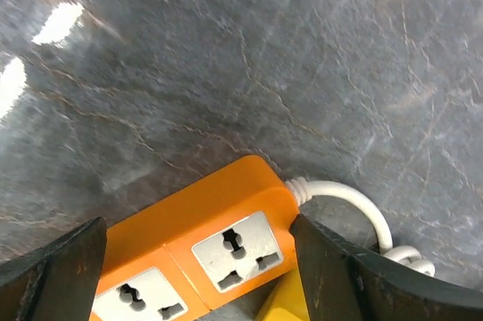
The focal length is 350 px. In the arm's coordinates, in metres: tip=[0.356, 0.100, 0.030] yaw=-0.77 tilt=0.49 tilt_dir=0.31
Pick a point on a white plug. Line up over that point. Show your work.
White plug: pixel (145, 301)
Where the gripper would land: (199, 225)
Gap right in the picture: about -0.026 m
Gap up in the picture: about -0.028 m
Picture right, in the arm's axes = (cos(yaw), sin(yaw)) = (cos(-0.77), sin(-0.77)) = (0.718, -0.696)
Picture up, in the arm's axes = (-sin(yaw), cos(yaw)) = (0.696, 0.718)
Move = gap right * picture right + gap up * picture up = -0.026 * (0.718, -0.696) + (-0.028) * (0.696, 0.718) = (-0.038, -0.002) m
Target = tip + move = (0.356, 0.100) + (-0.038, -0.002) = (0.318, 0.098) m
Distance to move = sqrt((-0.038)^2 + (-0.002)^2) = 0.038 m
Lined up before the move (within 0.02 m)? 0.038 >= 0.02, so no
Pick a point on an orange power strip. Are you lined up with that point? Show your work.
Orange power strip: pixel (209, 243)
Where the gripper would land: (199, 225)
Gap right in the picture: about 0.001 m
Gap up in the picture: about -0.001 m
Picture right, in the arm's axes = (cos(yaw), sin(yaw)) = (cos(-0.77), sin(-0.77)) = (0.718, -0.696)
Picture up, in the arm's axes = (-sin(yaw), cos(yaw)) = (0.696, 0.718)
Move = gap right * picture right + gap up * picture up = 0.001 * (0.718, -0.696) + (-0.001) * (0.696, 0.718) = (0.000, -0.001) m
Target = tip + move = (0.356, 0.100) + (0.000, -0.001) = (0.356, 0.099) m
Distance to move = sqrt(0.000^2 + (-0.001)^2) = 0.001 m
Lined up (within 0.02 m)? 0.001 < 0.02, so yes
